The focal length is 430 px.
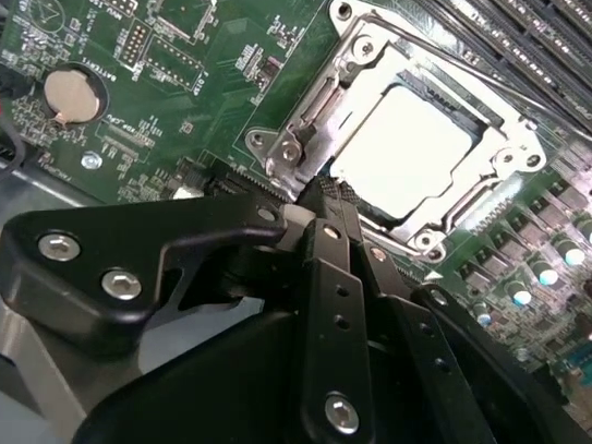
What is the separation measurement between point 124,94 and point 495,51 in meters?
0.134

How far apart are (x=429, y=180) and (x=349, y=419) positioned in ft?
0.406

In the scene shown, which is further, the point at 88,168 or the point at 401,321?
the point at 88,168

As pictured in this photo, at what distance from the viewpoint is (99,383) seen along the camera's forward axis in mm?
65

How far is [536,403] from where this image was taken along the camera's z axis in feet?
0.289

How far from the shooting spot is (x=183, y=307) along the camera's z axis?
10.1cm

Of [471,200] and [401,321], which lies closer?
[401,321]

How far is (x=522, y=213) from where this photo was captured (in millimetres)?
182

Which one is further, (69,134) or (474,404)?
(69,134)

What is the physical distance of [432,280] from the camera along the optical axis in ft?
0.664

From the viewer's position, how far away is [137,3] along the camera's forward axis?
147 mm

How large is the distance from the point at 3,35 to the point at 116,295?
0.457ft

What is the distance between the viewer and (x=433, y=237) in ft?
0.601

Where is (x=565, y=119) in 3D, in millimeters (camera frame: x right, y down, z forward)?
(100, -38, 158)

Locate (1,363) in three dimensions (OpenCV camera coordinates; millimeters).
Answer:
(-52, 25, 75)

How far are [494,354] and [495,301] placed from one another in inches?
4.59

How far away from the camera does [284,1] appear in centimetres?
14.5

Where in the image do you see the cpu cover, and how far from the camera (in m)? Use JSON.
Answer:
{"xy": [452, 223], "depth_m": 0.180}
